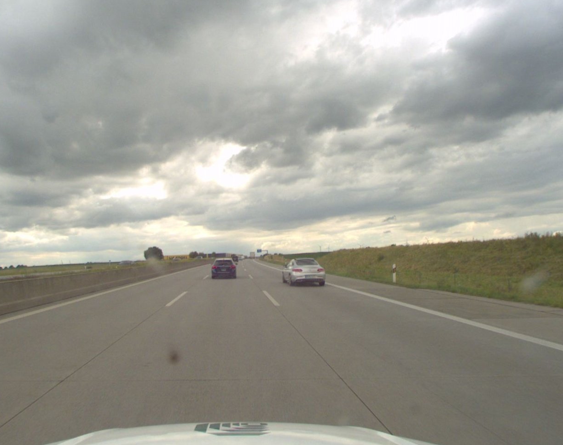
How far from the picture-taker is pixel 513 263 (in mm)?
49586

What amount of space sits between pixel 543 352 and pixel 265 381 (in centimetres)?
454

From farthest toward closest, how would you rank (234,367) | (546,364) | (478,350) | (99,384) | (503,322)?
(503,322), (478,350), (546,364), (234,367), (99,384)

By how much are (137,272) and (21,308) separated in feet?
56.6

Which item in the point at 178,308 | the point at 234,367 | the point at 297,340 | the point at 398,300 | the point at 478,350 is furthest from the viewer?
the point at 398,300

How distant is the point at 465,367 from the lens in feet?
20.4

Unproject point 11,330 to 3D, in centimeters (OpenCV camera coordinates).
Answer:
(-599, 233, 903)

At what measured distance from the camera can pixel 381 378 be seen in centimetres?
558

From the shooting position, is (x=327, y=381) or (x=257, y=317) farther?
(x=257, y=317)

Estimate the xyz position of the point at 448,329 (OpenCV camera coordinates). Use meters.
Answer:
(3.32, 2.16, 9.48)

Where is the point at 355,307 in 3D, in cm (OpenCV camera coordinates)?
(208, 249, 1351)

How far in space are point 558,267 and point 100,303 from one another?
134 ft

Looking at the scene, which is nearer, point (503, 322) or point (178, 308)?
point (503, 322)

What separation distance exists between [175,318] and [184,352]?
4.27 m

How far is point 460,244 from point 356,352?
66.4 m

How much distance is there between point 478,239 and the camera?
64.2 metres

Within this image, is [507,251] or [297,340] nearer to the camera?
[297,340]

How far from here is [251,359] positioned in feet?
21.4

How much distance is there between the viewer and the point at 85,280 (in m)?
18.9

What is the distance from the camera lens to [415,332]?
907 centimetres

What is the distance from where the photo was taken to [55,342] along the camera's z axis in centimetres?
761

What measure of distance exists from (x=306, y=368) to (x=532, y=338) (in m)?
4.84

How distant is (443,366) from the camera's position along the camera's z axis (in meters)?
6.28
